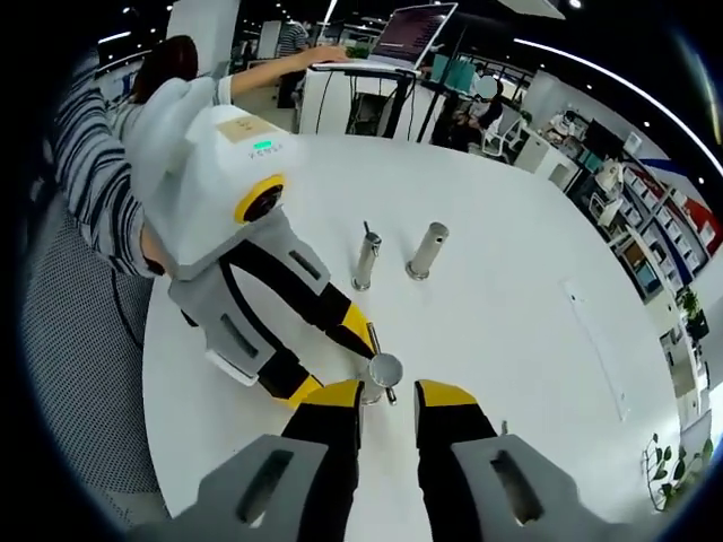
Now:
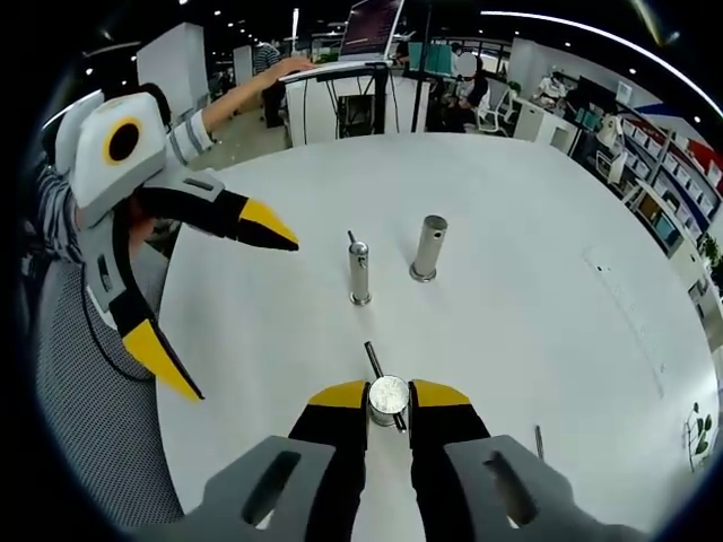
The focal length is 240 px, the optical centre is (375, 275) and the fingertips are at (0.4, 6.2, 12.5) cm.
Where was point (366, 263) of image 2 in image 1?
[377, 252]
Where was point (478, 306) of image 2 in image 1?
[462, 309]
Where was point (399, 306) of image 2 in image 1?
[394, 297]
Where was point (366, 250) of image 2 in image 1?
[379, 240]
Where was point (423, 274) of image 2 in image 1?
[417, 273]
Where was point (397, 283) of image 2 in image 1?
[393, 276]
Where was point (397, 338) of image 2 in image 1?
[390, 323]
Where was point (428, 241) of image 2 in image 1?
[429, 244]
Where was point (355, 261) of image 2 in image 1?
[367, 248]
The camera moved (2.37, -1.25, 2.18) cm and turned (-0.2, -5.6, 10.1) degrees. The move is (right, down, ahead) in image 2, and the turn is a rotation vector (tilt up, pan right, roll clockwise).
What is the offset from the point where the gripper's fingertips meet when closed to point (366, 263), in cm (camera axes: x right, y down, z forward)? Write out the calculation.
In image 1: (377, 252)
Lens distortion: small
Without the rotation = (377, 252) rotated by (0.2, 5.6, -10.1) degrees = (396, 249)
Disparity in x = 396 - 366 = 30 px
Pixels from centre = 396 - 375 = 21 px
Depth = (focal length * move right - pixels from centre * move ahead) / disparity = (240 * 2.37 - 21 * 2.18) / 30 = (568.8 - 45.78) / 30 = 523.02 / 30 = 17.4 cm
Right of the camera = (x - centre x) * depth / focal length = (366 - 375) * 17.4 / 240 = -0.7 cm
Down from the camera = (y - centre y) * depth / focal length = (263 - 275) * 17.4 / 240 = -0.9 cm
Offset = (right, down, depth) - fingertips = (-0.7, -0.9, 17.4) - (0.4, 6.2, 12.5) = (-1.1, -7.1, 4.9) cm
Would closing now pinch that exact spot? no
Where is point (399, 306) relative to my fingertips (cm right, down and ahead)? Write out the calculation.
In image 1: (394, 297)
Lens distortion: small
Without the rotation = (394, 297) rotated by (0.2, 5.6, -10.1) degrees = (421, 291)
Disparity in x = 421 - 399 = 22 px
Pixels from centre = 421 - 375 = 46 px
Depth = (focal length * move right - pixels from centre * move ahead) / disparity = (240 * 2.37 - 46 * 2.18) / 22 = (568.8 - 100.28) / 22 = 468.52 / 22 = 21.3 cm
Right of the camera = (x - centre x) * depth / focal length = (399 - 375) * 21.3 / 240 = 2.1 cm
Down from the camera = (y - centre y) * depth / focal length = (306 - 275) * 21.3 / 240 = 2.8 cm
Offset = (right, down, depth) - fingertips = (2.1, 2.8, 21.3) - (0.4, 6.2, 12.5) = (1.7, -3.4, 8.8) cm
Would closing now pinch that exact spot? no
